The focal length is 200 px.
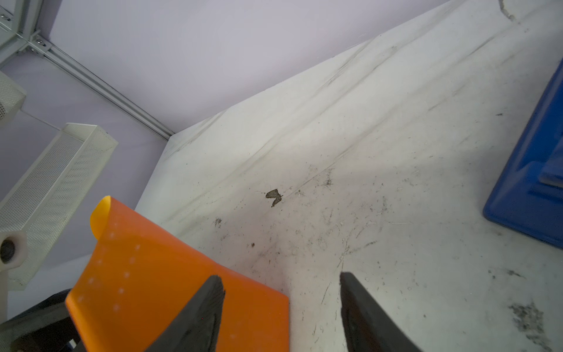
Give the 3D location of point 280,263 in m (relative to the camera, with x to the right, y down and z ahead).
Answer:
(0.003, 0.110, 0.253)

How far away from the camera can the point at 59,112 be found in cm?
52.7

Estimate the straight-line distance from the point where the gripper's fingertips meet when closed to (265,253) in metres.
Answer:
0.185

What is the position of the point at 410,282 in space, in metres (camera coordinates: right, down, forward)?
(0.117, 0.092, 0.175)

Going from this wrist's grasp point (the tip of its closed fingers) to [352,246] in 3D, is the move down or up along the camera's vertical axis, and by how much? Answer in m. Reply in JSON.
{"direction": "down", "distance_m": 0.025}

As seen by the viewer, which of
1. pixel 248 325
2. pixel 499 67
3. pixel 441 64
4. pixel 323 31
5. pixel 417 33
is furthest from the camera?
pixel 323 31

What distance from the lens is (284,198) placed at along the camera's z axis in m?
0.298

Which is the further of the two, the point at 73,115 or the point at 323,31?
the point at 73,115

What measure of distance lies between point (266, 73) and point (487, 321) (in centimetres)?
49.5

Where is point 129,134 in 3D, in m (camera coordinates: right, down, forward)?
(-0.491, -0.115, 0.654)

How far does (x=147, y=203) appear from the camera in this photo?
1.882ft

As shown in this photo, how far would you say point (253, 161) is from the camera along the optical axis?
0.380 meters

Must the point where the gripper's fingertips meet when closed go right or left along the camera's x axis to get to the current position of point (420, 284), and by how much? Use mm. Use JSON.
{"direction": "right", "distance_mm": 123}

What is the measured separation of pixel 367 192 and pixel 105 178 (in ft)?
2.345

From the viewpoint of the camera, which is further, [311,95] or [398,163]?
[311,95]

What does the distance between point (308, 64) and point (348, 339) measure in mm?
452

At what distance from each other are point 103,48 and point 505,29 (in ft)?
2.551

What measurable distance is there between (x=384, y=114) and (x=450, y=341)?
227mm

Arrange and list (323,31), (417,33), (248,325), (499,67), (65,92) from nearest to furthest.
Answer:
1. (248,325)
2. (499,67)
3. (417,33)
4. (323,31)
5. (65,92)

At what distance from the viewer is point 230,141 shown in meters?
0.466

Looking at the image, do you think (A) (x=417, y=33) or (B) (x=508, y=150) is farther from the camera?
(A) (x=417, y=33)

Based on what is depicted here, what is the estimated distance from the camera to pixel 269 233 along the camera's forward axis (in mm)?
284

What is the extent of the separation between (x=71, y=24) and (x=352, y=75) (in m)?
0.646

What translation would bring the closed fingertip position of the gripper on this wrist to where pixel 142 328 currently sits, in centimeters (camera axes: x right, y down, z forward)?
(-7.2, 2.6, 0.9)

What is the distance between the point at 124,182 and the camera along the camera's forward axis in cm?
62.4

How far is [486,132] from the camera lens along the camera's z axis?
7.69 inches

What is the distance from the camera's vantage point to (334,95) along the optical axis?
1.110 ft
